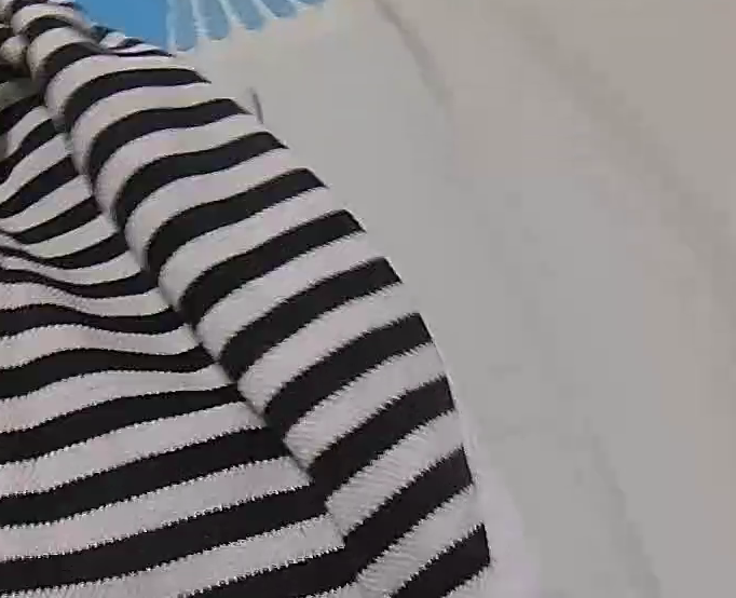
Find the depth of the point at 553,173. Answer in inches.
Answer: 10.0 in
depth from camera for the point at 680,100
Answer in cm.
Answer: 27.9 cm
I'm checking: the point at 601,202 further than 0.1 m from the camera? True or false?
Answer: true
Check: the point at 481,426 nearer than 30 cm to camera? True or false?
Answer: true
